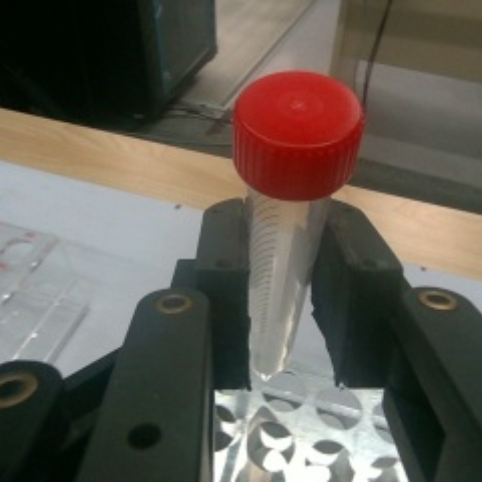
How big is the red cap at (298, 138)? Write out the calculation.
Physical size ≈ 1.9 cm
Opposite edges: (298, 73), (298, 199)
Size in pixels = 199 - 73 = 126 px
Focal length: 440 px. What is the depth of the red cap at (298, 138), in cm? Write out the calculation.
Depth = focal length * physical size / size in pixels = 440 * 1.9 / 126 = 6.6 cm
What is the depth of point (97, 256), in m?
0.331
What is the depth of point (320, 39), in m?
2.366
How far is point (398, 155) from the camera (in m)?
1.638
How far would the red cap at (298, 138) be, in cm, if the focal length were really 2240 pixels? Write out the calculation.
Depth = focal length * physical size / size in pixels = 2240 * 1.9 / 126 = 33.8 cm
